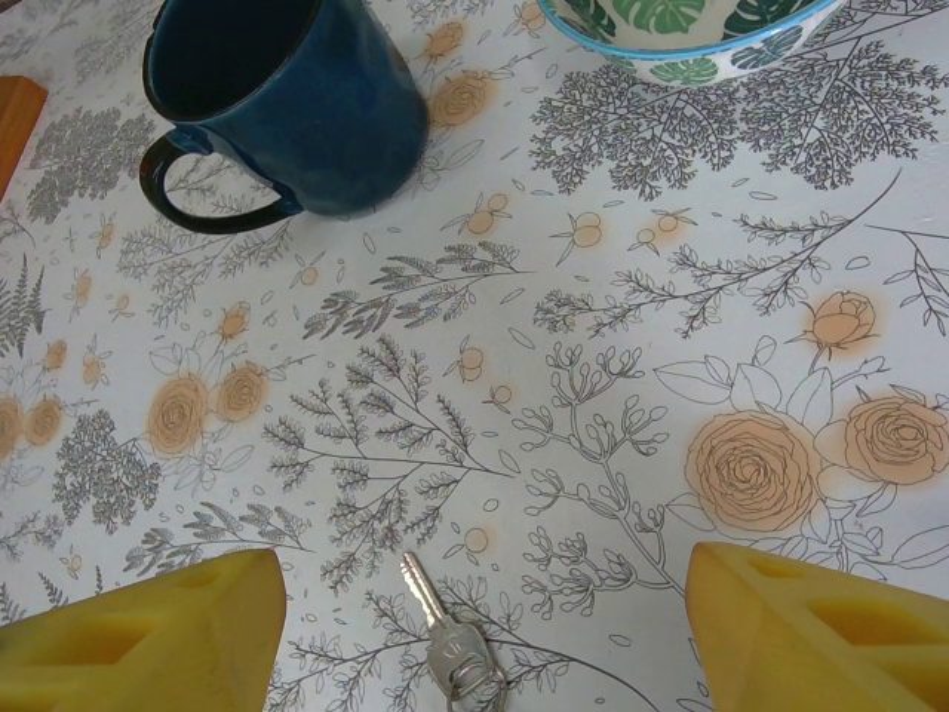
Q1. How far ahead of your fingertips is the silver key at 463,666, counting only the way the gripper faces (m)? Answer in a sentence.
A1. For the fingertips to be even with the silver key at 463,666, the arm must advance 0.067 metres.

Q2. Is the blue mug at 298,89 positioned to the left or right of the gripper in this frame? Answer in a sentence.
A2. The side of the gripper that the blue mug at 298,89 is on is the left.

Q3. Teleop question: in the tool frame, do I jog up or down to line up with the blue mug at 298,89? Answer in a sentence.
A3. For pointing at the blue mug at 298,89, the required vertical shift in the gripper's frame is up.

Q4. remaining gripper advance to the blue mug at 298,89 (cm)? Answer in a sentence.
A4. The fingertips would draw level with the blue mug at 298,89 after a forward move of 15.2 centimetres.

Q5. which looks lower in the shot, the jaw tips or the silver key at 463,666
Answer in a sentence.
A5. The silver key at 463,666 is lower in the shot.

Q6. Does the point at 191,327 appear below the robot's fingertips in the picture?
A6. No.

